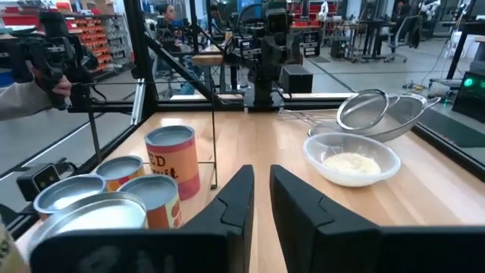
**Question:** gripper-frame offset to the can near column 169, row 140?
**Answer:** The fingertips will meet the can near column 169, row 140 after a gripper-frame move of 10.6 cm left, 6.3 cm down and 20.3 cm forward.

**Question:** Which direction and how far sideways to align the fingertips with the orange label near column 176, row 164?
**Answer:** The side offset from the fingertips to the orange label near column 176, row 164 works out to 9.2 cm left.

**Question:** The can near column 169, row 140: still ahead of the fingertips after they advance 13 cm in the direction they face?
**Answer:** Yep.

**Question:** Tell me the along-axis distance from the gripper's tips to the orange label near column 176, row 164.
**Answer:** The orange label near column 176, row 164 lies ahead of the gripper tips, along the gripper axis, by 17.4 cm.

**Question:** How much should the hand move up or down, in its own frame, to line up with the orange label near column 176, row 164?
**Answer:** The up/down move of the end effector in its own frame that lines it up with the orange label near column 176, row 164 is 8.3 cm down.

